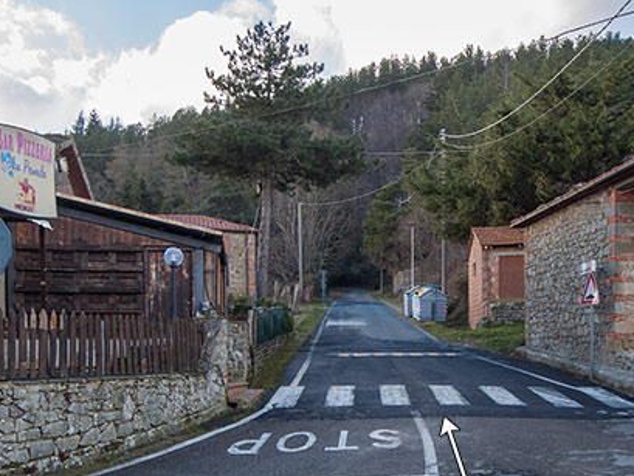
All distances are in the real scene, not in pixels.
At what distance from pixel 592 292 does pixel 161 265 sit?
1000 centimetres

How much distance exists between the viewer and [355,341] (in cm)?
2729

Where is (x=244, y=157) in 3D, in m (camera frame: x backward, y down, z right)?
(-30.97, -3.55, -3.17)

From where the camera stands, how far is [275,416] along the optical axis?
11.2 meters

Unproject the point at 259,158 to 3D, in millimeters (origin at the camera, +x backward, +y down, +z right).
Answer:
(-30868, -3479, -2482)

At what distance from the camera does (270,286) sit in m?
56.0

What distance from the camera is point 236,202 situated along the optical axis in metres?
56.5

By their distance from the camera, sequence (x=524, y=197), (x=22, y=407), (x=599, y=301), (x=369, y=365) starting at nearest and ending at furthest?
(x=22, y=407)
(x=599, y=301)
(x=369, y=365)
(x=524, y=197)

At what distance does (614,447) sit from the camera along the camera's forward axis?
7.75m

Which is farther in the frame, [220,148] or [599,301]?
[220,148]

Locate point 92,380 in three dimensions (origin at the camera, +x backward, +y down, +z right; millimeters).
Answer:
(-8666, 1775, -2761)

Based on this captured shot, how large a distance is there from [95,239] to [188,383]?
22.5 ft

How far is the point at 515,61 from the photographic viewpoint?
47082 mm

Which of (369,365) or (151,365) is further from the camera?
(369,365)

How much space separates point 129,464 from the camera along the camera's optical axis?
325 inches

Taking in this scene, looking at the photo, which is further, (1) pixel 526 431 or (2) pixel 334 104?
(2) pixel 334 104

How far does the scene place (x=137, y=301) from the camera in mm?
16474

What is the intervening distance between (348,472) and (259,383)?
8935 mm

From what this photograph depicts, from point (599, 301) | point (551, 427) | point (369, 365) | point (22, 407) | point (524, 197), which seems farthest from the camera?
point (524, 197)

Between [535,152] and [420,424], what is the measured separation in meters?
19.9

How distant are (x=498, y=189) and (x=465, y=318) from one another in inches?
430

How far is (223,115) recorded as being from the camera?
30.5 m

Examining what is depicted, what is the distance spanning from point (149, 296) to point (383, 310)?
34953 mm
